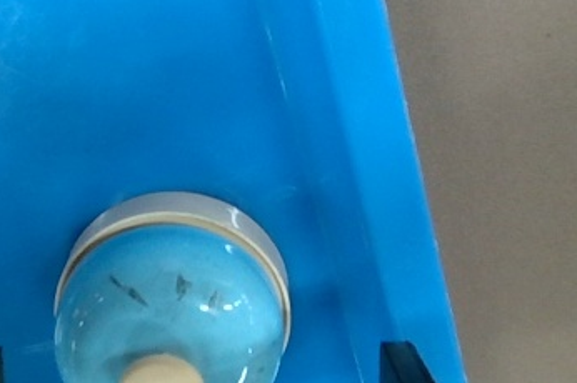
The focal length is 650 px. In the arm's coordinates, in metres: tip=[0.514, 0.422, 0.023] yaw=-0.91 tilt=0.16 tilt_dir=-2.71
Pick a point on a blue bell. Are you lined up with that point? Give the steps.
Blue bell: pixel (170, 320)
Where the gripper would land: (191, 357)
Error right in the picture ≈ -0.003 m
Error up in the picture ≈ 0.020 m
Picture right, in the arm's axes = (cos(yaw), sin(yaw)) = (cos(-0.91), sin(-0.91)) = (0.614, -0.790)
Picture up, in the arm's axes = (-sin(yaw), cos(yaw)) = (0.790, 0.614)
Move = error right · picture right + error up · picture up = -0.003 · (0.614, -0.790) + 0.020 · (0.790, 0.614) = (0.014, 0.015) m
New position = tip + move = (0.514, 0.422) + (0.014, 0.015) = (0.528, 0.437) m
Distance to move = √(0.014² + 0.015²) = 0.021 m
Lined up (within 0.02 m)? 0.021 ≥ 0.02, so no
